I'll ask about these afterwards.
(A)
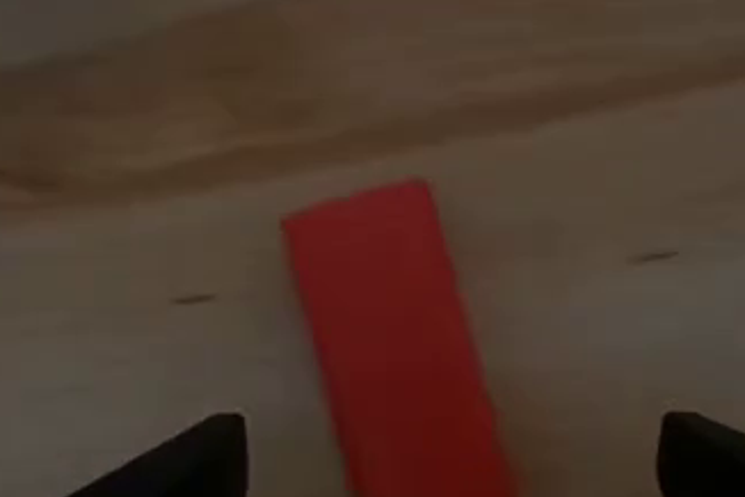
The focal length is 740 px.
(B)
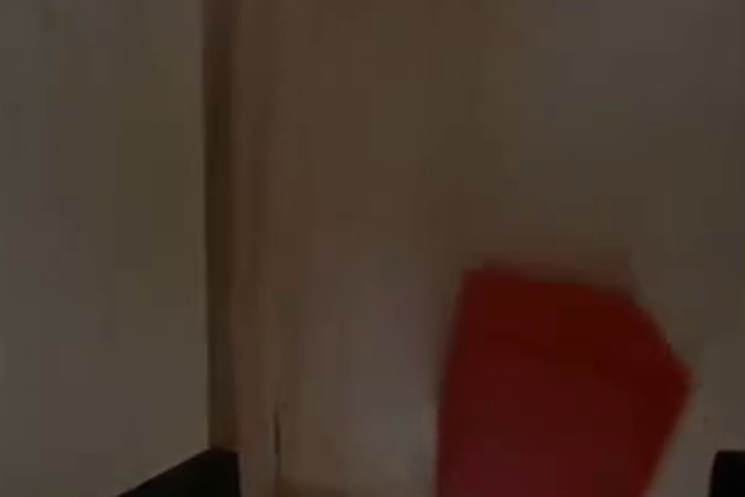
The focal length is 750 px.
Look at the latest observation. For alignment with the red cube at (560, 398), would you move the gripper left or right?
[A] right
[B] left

[A] right

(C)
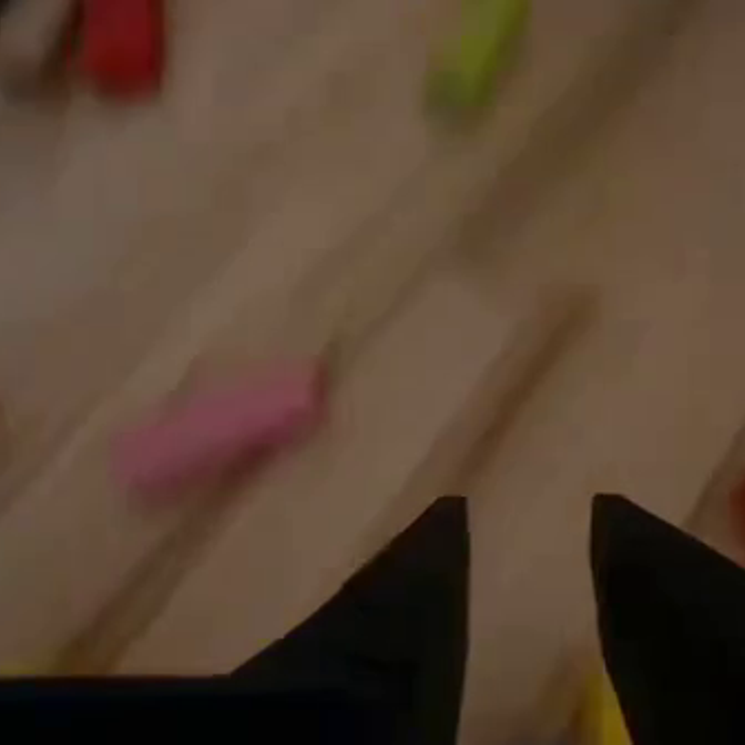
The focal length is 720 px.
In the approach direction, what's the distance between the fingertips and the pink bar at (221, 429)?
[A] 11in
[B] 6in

[B] 6in

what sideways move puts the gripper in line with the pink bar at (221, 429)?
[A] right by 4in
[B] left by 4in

[B] left by 4in

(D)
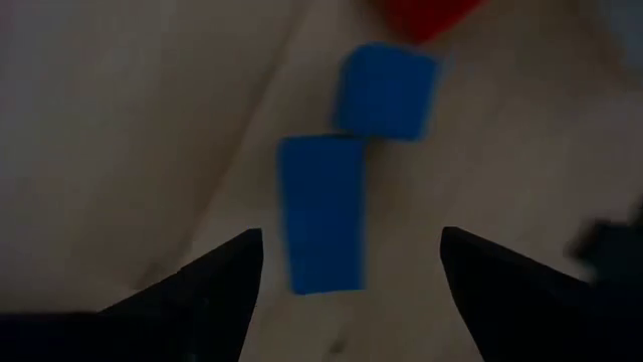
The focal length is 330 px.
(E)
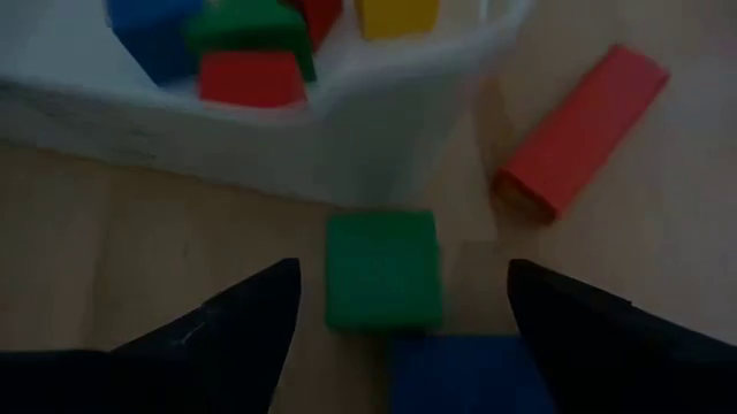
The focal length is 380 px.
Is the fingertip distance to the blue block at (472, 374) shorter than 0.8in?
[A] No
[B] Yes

[A] No

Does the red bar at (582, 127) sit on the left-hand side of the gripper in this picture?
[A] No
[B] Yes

[A] No

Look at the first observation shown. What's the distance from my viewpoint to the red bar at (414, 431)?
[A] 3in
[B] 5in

[B] 5in

